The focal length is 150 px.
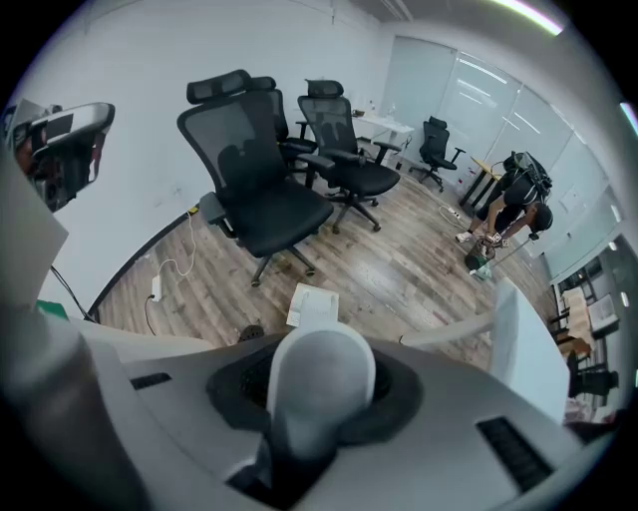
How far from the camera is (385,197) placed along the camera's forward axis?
1606 mm

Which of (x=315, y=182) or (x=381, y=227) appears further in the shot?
(x=315, y=182)

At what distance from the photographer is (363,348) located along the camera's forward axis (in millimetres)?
74

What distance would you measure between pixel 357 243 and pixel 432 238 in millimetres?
855

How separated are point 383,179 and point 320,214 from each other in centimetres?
61.8

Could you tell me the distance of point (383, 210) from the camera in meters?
1.471

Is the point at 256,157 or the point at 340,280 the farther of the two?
the point at 340,280

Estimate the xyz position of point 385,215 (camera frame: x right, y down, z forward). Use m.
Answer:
(0.685, -0.450, 1.429)

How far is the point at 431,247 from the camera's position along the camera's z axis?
125.9 centimetres

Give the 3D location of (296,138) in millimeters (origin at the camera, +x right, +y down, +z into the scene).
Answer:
(-244, -1366, 1424)

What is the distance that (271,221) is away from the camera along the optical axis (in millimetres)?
699

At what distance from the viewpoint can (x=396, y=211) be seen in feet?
4.871

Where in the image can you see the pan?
(314, 306)

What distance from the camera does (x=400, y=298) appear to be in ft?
3.221

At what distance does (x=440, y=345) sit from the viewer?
0.805 m

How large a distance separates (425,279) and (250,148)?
151.6 centimetres

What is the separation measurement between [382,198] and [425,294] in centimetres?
114.6

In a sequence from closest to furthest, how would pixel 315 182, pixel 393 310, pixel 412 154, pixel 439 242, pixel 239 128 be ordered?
pixel 239 128
pixel 393 310
pixel 439 242
pixel 315 182
pixel 412 154
